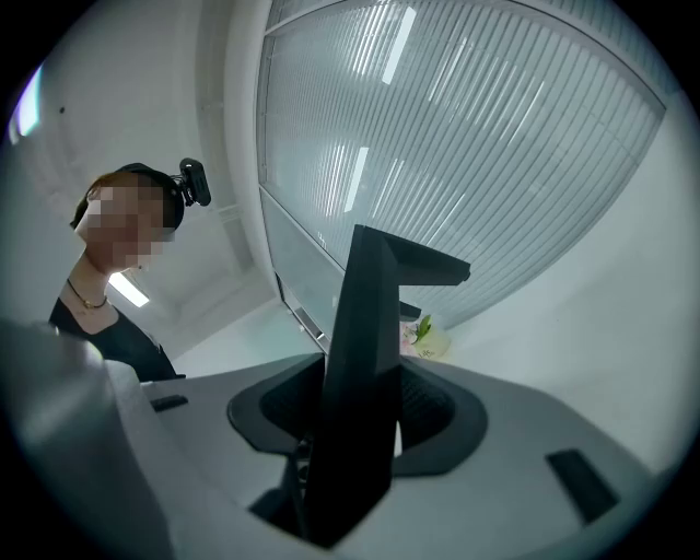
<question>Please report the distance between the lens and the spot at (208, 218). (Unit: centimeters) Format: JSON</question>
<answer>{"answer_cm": 170.0}</answer>
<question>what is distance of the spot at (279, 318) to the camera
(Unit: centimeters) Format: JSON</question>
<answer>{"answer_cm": 241.9}</answer>
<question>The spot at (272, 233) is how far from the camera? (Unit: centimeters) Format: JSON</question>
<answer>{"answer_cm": 136.0}</answer>
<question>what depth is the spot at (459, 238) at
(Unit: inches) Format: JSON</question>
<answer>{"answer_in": 15.5}</answer>
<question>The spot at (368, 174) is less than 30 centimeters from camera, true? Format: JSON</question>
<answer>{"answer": false}</answer>
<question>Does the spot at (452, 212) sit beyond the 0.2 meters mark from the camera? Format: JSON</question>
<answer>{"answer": true}</answer>
